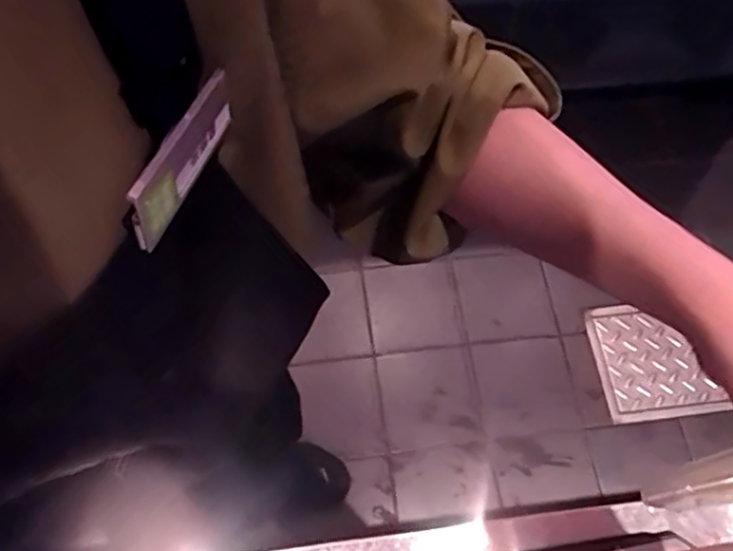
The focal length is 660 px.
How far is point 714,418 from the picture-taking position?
127.1cm

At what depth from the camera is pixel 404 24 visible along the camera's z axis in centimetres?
28.9

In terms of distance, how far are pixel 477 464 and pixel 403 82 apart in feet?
3.51

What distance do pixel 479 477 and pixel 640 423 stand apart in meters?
0.35

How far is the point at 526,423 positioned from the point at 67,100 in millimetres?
1372

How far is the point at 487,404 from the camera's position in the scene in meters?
1.49

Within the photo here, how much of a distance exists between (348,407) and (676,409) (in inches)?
25.61

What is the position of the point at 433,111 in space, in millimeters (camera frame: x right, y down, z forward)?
(31, -77, 306)

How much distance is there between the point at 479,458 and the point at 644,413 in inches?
13.97

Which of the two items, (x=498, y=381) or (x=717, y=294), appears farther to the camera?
(x=498, y=381)

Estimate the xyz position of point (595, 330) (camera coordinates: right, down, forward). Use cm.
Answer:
(48.5, 11.6, 138.8)

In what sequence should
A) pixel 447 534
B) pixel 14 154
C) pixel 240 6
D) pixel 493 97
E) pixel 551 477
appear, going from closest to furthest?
pixel 14 154 < pixel 240 6 < pixel 493 97 < pixel 447 534 < pixel 551 477

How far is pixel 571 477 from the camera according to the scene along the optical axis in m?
1.21

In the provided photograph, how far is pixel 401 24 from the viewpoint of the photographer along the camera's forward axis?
0.943 ft

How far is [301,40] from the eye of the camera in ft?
0.86

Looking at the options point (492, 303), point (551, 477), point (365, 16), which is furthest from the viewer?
point (492, 303)

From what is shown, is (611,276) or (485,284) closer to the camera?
(611,276)

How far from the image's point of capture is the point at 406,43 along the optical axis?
0.954 ft

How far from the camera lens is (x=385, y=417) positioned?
130.0cm

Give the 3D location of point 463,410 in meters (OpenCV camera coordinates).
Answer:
(0.192, 0.267, 1.296)

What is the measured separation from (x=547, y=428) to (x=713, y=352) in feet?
4.06

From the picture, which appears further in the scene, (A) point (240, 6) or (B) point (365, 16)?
(B) point (365, 16)

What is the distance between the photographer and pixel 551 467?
1226 millimetres
